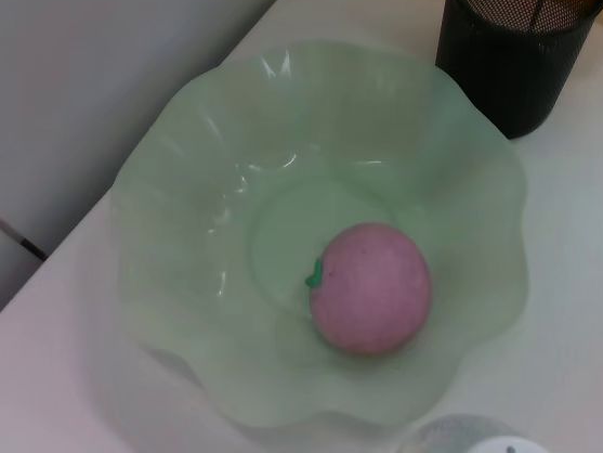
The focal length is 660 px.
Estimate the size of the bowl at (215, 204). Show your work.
True size: about 20.8 cm
Edges: (117, 238), (522, 229)
Apparent size = sqrt((522 - 117)^2 + (238 - 229)^2) = 405 px
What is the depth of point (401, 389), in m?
0.323
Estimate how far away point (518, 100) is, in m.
0.378
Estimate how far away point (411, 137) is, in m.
0.390
